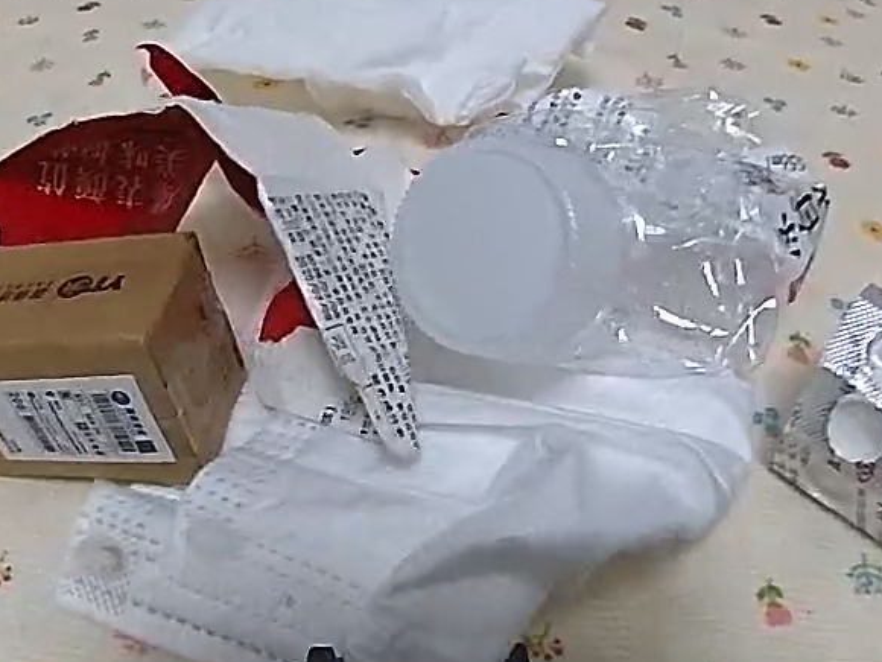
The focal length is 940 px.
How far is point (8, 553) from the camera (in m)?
0.144
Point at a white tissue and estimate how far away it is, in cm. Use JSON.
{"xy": [440, 52], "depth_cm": 20.8}
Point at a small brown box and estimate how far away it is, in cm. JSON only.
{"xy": [60, 355], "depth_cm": 12.9}
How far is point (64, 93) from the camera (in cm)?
23.8
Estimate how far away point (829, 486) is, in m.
0.147
